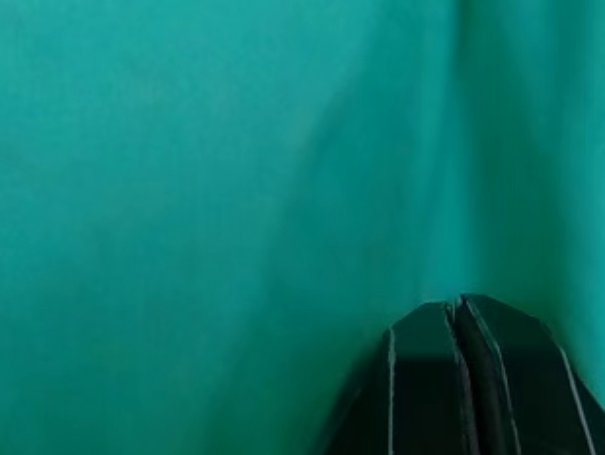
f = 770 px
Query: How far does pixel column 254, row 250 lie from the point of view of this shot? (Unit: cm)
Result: 9.9 cm
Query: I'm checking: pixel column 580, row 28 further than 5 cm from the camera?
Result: yes
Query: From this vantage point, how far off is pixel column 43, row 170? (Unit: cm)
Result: 10.1 cm
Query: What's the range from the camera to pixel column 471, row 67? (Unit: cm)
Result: 10.5 cm
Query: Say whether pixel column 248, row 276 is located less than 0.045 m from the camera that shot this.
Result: no
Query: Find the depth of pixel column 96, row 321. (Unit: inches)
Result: 3.7 in
